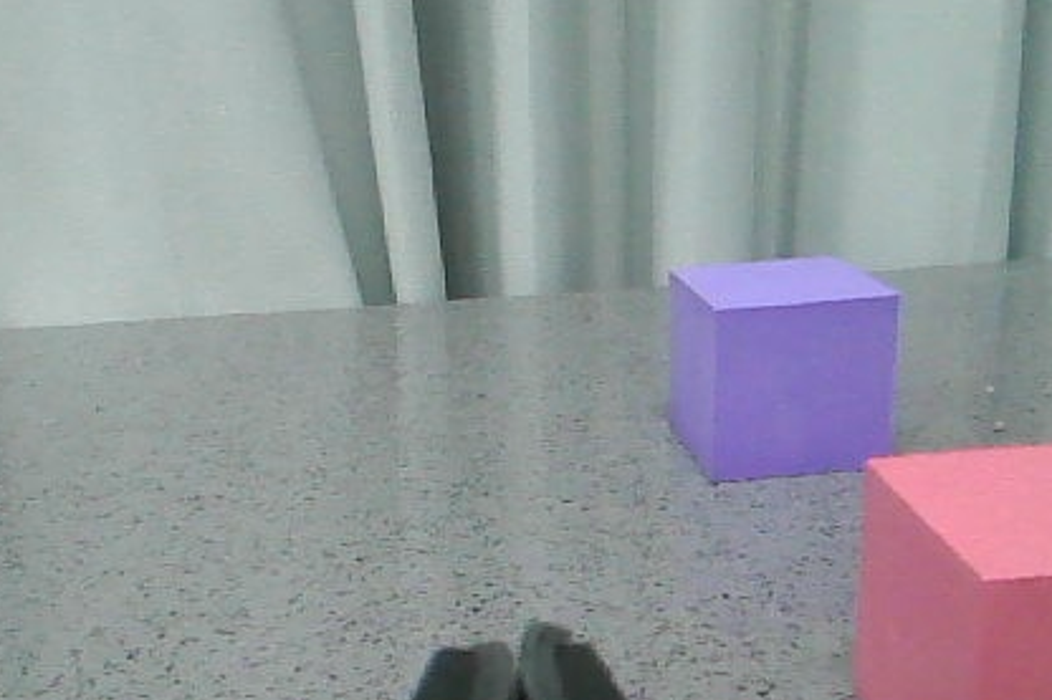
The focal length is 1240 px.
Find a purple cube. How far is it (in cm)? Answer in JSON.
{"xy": [780, 342], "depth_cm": 39.5}
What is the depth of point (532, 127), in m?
0.638
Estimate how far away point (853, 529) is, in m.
0.373
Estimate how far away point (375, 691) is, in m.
0.302
